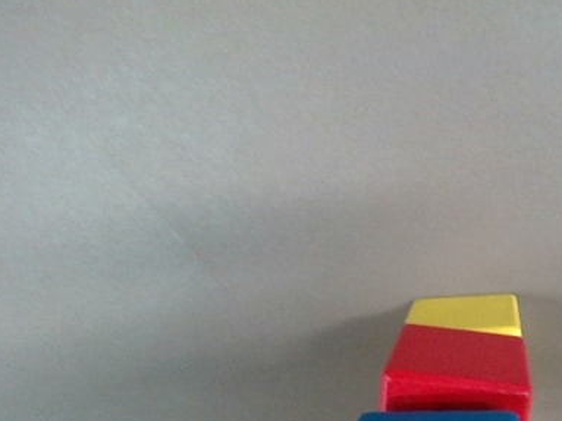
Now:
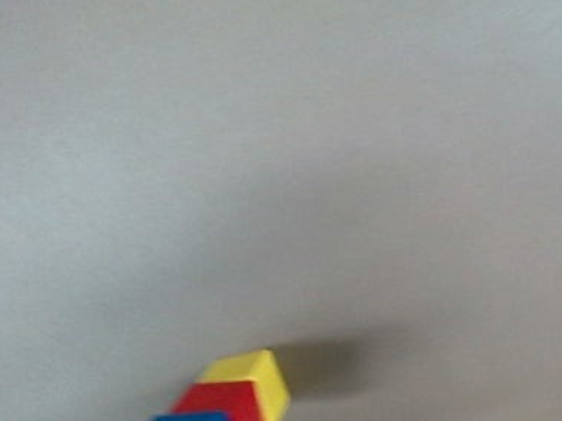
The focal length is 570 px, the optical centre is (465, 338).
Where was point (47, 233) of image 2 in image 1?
[199, 14]
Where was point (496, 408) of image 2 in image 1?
out of view
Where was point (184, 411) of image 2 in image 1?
[420, 369]
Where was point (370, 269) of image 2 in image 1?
out of view
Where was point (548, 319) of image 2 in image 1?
out of view
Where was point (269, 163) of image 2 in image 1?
out of view
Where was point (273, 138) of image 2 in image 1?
out of view
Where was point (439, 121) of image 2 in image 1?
out of view
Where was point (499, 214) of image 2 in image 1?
out of view
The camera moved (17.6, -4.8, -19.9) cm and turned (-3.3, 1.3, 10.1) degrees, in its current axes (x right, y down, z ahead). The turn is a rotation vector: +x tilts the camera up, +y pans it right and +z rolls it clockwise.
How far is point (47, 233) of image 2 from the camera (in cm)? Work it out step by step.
In image 1: (199, 14)
Lens distortion: too large to triangulate
Depth ≈ 42.4 cm
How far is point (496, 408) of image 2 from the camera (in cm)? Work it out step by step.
In image 1: out of view, so can't triangulate
Depth ≈ 50.5 cm
